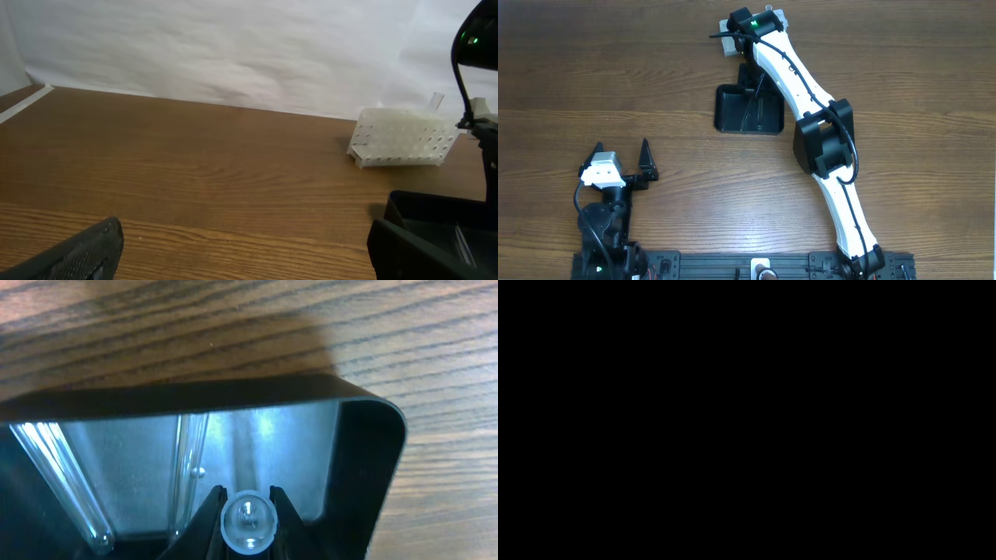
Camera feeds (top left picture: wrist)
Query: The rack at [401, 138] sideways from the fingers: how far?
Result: I'd say 254 millimetres right.
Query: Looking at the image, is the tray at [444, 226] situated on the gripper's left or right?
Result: Right, as far as I can tell.
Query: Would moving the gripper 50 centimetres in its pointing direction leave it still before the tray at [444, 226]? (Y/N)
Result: N
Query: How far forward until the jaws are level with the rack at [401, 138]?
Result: About 340 millimetres.
